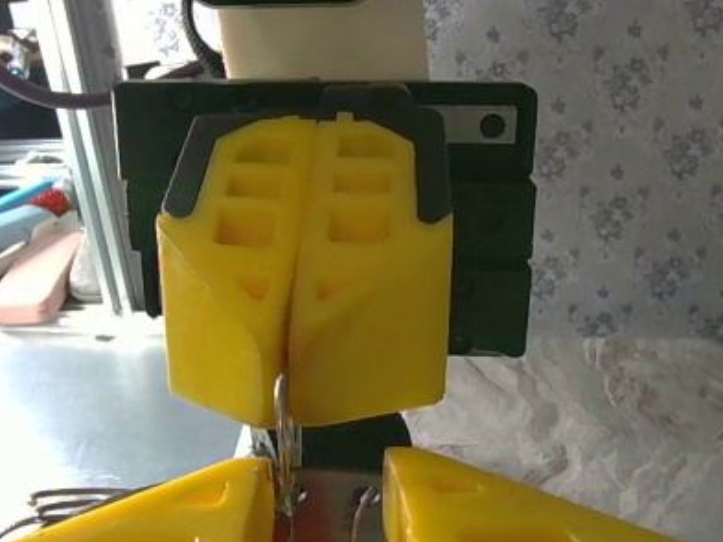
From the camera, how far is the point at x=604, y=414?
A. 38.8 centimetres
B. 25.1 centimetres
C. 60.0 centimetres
C
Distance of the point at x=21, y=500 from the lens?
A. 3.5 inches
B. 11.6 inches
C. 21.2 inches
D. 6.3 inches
C
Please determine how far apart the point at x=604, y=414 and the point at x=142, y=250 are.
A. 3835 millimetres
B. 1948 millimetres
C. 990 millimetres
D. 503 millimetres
D
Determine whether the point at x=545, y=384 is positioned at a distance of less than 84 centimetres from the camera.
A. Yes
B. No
A
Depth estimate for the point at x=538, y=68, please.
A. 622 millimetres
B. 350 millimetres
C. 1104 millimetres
A
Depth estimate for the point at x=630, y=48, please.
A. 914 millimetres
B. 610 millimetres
B
